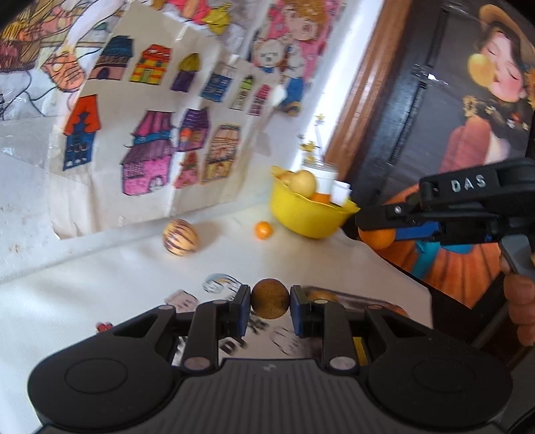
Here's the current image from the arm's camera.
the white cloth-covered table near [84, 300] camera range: 8.1 in
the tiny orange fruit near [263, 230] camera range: 18.2 in
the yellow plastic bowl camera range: 19.6 in
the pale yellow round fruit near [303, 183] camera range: 17.9 in
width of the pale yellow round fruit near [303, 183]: 2.1 in
